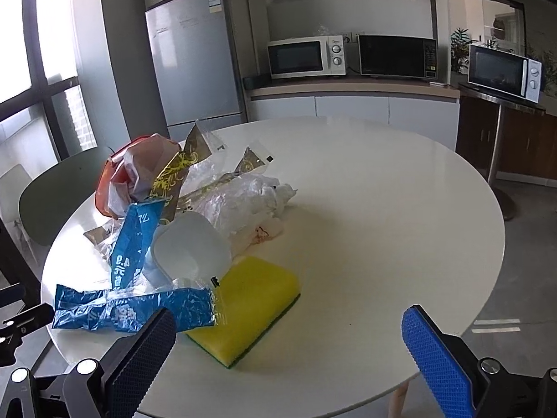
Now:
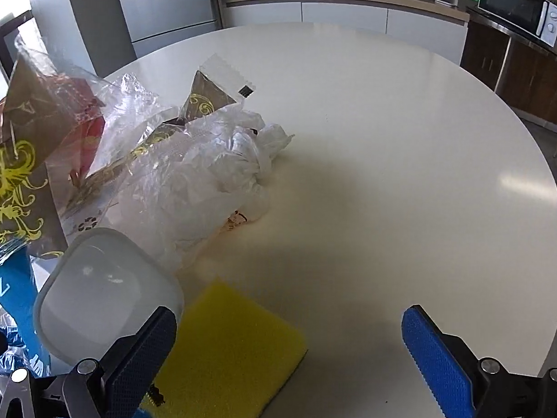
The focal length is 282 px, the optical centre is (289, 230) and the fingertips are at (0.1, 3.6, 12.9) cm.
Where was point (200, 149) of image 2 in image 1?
[245, 191]
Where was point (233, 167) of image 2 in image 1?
[262, 201]
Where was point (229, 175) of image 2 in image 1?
[260, 205]
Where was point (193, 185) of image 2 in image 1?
[240, 207]
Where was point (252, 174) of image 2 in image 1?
[272, 208]
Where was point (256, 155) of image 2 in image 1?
[275, 197]
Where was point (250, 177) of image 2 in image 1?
[271, 209]
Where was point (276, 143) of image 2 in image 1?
[287, 193]
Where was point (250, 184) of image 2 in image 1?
[271, 214]
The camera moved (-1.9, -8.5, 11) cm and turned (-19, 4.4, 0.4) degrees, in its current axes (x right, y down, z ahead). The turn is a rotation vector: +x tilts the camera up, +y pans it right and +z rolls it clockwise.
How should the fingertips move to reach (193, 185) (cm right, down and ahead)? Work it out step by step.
Match in image 1: (240, 207)
Lens distortion: small
Corrected for the turn = (240, 207) rotated by (19, -4.4, -0.4) degrees = (211, 106)
Shift in y = 106 − 185 = -79 px
Pixels from centre = 106 − 230 = -124 px
Depth = (focal length × move down − pixels from centre × move ahead) / shift = (282 × (-8.5) − (-124) × 11) / (-79) = (-2397 − (-1364)) / (-79) = -1033 / (-79) = 13.1 cm
Right of the camera ≈ -4.7 cm
Down from the camera ≈ -2.2 cm
Offset = (right, down, depth) − fingertips = (-4.7, -2.2, 13.1) − (0.1, 3.6, 12.9) = (-4.8, -5.8, 0.2) cm
Between the fingers? no
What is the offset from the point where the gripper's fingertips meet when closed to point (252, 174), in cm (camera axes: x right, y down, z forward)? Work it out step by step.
Match in image 1: (272, 208)
Lens distortion: small
Corrected for the turn = (272, 208) rotated by (19, -4.4, -0.4) degrees = (247, 107)
Shift in y = 107 − 174 = -67 px
Pixels from centre = 107 − 230 = -123 px
Depth = (focal length × move down − pixels from centre × move ahead) / shift = (282 × (-8.5) − (-123) × 11) / (-67) = (-2397 − (-1353)) / (-67) = -1044 / (-67) = 15.6 cm
Right of the camera = (x − centre x) × depth / focal length = (252 − 289) × 15.6 / 282 = -2.0 cm
Down from the camera = (y − centre y) × depth / focal length = (174 − 230) × 15.6 / 282 = -3.1 cm
Offset = (right, down, depth) − fingertips = (-2.0, -3.1, 15.6) − (0.1, 3.6, 12.9) = (-2.1, -6.7, 2.7) cm
Between the fingers? no
